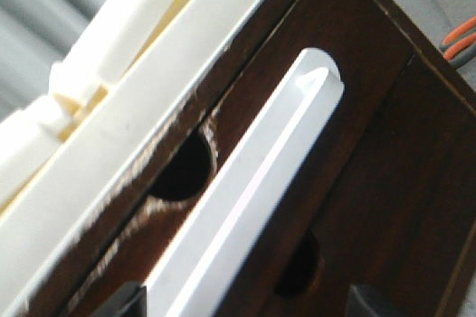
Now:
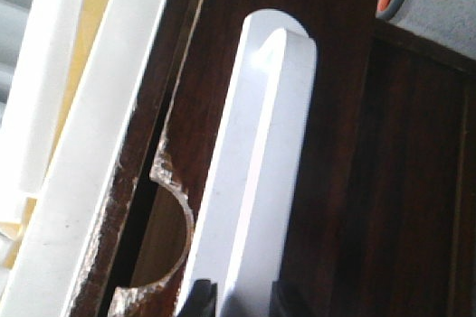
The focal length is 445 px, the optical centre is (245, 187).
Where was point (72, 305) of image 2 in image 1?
[108, 201]
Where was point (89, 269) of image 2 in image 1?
[135, 175]
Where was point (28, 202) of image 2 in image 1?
[99, 90]
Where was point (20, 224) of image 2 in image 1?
[82, 106]
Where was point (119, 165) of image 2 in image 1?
[194, 93]
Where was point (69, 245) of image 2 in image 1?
[122, 145]
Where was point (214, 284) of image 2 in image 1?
moved
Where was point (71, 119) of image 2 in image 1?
[168, 32]
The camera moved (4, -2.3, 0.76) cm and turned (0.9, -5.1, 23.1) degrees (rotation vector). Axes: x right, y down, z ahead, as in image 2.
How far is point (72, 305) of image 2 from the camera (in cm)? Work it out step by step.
In image 1: (108, 201)
Lens distortion: small
Corrected for the turn = (108, 201) rotated by (-0.9, 5.1, -23.1) degrees = (166, 251)
Parallax in x = 166 − 72 = 94 px
Pixels from centre = 166 − 245 = -79 px
Depth = (focal length × move right − pixels from centre × move ahead) / parallax = (445 × 4 − (-79) × 0.76) / 94 = (1780 − (-60.04)) / 94 = 1840.04 / 94 = 19.6 cm
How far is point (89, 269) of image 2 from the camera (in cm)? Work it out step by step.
In image 1: (135, 175)
Lens distortion: small
Corrected for the turn = (135, 175) rotated by (-0.9, 5.1, -23.1) degrees = (181, 218)
Parallax in x = 181 − 89 = 92 px
Pixels from centre = 181 − 245 = -64 px
Depth = (focal length × move right − pixels from centre × move ahead) / parallax = (445 × 4 − (-64) × 0.76) / 92 = (1780 − (-48.64)) / 92 = 1828.64 / 92 = 19.9 cm
